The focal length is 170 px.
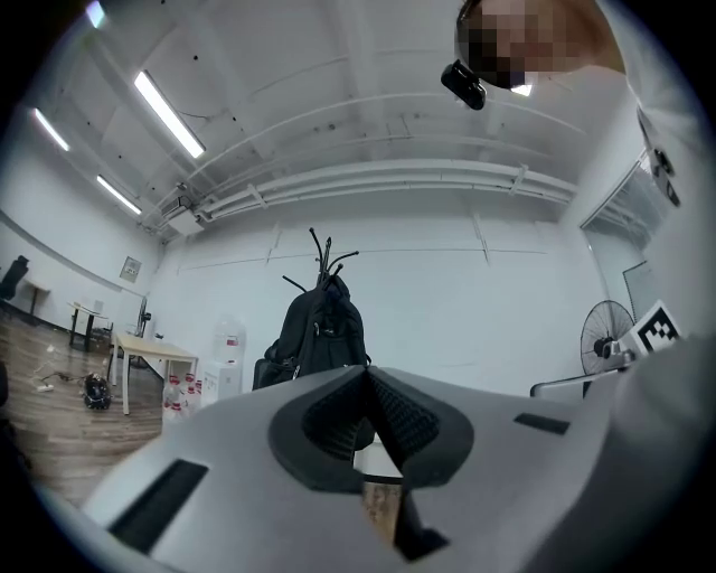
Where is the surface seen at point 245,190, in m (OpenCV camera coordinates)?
(-1.347, -1.105, 1.609)

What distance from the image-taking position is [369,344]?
4.457 feet

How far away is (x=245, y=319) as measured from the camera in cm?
164.5

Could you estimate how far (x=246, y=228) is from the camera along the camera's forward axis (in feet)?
7.393

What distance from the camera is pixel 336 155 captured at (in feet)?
6.463

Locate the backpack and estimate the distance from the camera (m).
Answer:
[319,337], 0.524 m

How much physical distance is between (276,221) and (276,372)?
7.503 ft

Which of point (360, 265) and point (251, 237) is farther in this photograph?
point (251, 237)

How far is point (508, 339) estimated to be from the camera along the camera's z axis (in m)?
1.133

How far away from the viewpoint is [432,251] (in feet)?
5.152

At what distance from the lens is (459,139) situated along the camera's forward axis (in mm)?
1339

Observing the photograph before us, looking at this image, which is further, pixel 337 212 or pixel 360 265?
pixel 337 212

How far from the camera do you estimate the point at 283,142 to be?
1.821m

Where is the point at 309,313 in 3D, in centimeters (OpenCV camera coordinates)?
(-16.5, 9.5, 53.0)

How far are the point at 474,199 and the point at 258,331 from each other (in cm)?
292.2

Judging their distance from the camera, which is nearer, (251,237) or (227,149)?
(227,149)

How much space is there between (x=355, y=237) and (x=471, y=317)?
4.518 ft

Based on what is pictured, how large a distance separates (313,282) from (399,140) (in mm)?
1778
